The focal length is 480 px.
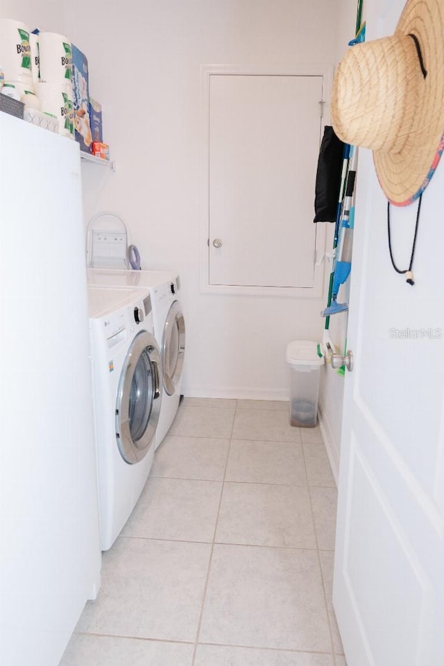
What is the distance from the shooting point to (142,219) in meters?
3.21

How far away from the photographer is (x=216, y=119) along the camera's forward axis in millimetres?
3037

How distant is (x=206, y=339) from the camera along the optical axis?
11.1 feet

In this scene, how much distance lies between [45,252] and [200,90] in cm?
230

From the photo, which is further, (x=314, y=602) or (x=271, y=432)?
(x=271, y=432)

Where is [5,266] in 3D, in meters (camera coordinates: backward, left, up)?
(-0.96, 0.43, 0.13)

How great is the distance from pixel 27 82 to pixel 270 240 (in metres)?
1.65

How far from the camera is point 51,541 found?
4.04ft

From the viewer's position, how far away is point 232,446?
2.75 m

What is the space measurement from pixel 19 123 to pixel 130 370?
39.9 inches

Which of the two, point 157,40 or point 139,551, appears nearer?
point 139,551

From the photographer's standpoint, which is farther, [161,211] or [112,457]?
[161,211]

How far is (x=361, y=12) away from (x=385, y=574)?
6.58 ft

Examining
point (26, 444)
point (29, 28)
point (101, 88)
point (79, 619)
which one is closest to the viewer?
point (26, 444)

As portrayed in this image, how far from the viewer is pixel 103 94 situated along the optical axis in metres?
3.04

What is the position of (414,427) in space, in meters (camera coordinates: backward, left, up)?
(-0.90, -0.36, -0.17)

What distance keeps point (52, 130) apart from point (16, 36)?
704 mm

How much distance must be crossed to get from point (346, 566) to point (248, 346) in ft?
6.76

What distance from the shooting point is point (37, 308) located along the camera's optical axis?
111 cm

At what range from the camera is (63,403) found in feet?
4.18

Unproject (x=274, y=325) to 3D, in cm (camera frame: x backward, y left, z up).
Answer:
(-332, -36, 5)

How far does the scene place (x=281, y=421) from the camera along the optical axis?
3.09 metres

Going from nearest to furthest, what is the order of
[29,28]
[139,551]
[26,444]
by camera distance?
[26,444]
[139,551]
[29,28]
